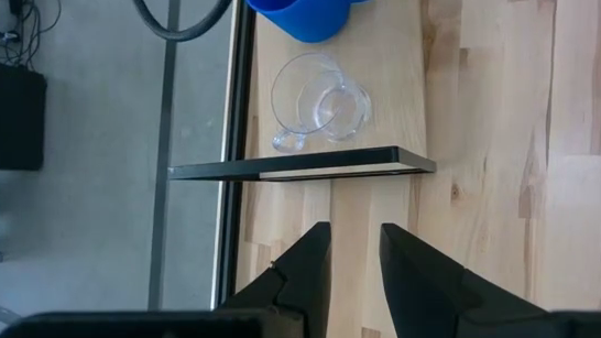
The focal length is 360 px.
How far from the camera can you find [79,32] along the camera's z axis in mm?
2250

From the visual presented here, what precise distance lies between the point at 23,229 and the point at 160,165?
4.247 feet

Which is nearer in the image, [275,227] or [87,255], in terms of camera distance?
[275,227]

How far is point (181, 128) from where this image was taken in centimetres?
178.8

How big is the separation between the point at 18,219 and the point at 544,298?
117.55 inches

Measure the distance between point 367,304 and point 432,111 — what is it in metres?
0.232

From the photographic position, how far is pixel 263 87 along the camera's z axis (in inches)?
17.37

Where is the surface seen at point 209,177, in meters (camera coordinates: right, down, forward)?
(-0.075, 0.007, 0.301)

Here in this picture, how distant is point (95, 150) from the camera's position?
2.103 meters

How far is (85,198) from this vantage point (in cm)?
212.0

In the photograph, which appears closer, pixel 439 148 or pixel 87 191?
pixel 439 148

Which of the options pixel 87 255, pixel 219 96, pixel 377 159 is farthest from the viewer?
pixel 87 255

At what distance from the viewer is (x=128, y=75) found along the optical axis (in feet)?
6.592

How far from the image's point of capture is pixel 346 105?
15.00 inches

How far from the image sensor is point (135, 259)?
1.891 metres

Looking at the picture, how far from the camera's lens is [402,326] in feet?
0.270

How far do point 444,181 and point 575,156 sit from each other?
122mm

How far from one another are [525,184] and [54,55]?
9.163 feet

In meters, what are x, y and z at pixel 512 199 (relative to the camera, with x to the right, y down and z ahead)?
(0.213, 0.031, 0.342)

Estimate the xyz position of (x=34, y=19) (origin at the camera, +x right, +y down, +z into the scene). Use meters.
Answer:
(-1.774, -1.002, 2.504)

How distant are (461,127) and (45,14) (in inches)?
115.39

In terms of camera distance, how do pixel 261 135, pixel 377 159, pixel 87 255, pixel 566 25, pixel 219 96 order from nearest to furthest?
1. pixel 377 159
2. pixel 566 25
3. pixel 261 135
4. pixel 219 96
5. pixel 87 255

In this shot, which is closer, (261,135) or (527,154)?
(527,154)
